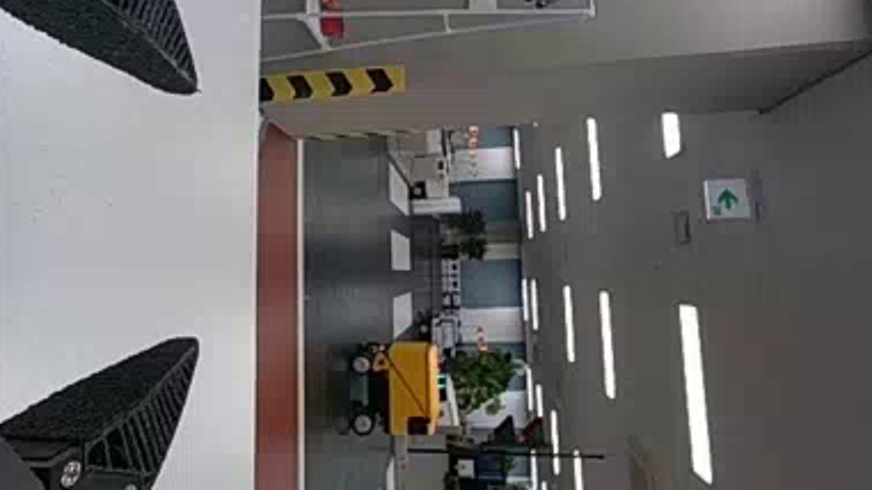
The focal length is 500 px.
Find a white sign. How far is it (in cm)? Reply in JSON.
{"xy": [724, 191], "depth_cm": 283.1}
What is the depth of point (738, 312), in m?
3.09
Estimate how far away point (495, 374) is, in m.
9.21
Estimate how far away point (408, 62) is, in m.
2.25
